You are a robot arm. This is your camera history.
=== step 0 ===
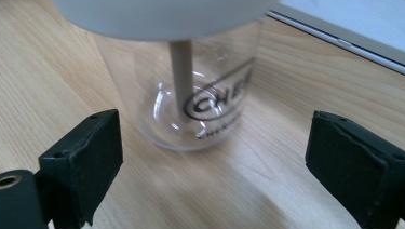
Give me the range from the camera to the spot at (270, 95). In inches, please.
6.5 in
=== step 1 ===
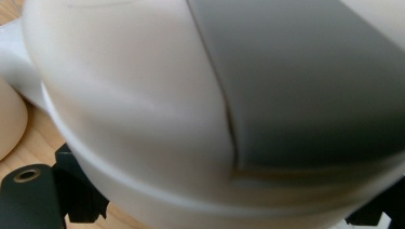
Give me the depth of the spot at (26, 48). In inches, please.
8.7 in
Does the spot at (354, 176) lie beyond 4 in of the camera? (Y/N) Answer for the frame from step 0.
N
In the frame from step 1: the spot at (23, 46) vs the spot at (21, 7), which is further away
The spot at (21, 7)
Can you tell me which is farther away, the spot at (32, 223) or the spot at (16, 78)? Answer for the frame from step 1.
The spot at (16, 78)
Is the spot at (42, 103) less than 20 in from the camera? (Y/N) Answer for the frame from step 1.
Y
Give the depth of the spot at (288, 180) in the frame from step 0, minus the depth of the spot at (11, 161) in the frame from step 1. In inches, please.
-1.3 in
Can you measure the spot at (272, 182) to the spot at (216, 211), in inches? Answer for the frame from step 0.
1.4 in
